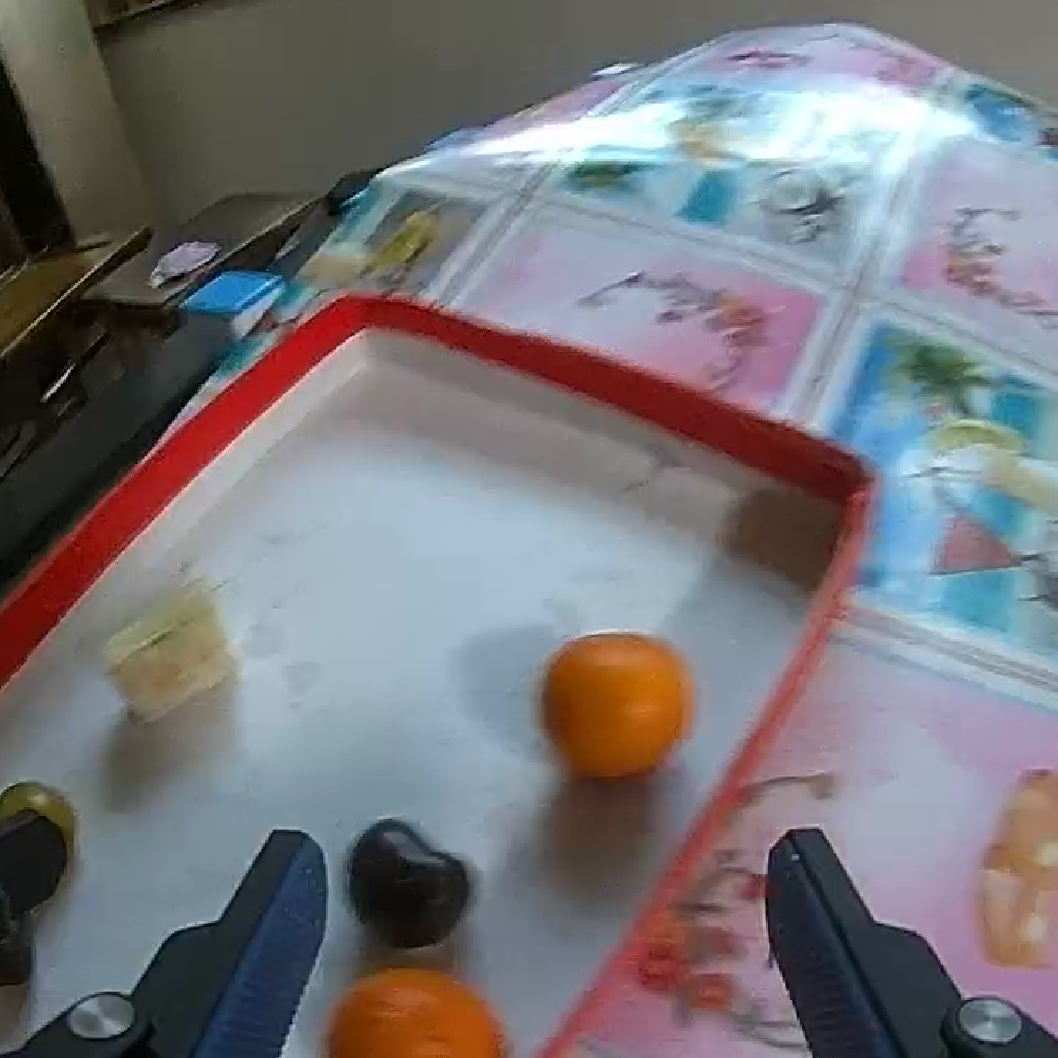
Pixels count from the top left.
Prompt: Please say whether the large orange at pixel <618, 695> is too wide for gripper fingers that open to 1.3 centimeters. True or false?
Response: true

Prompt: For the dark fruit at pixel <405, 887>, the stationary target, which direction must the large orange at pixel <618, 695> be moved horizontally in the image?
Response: left

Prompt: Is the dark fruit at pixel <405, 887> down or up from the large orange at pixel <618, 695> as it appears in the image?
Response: down

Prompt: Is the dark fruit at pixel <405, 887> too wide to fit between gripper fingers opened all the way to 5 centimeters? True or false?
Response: false

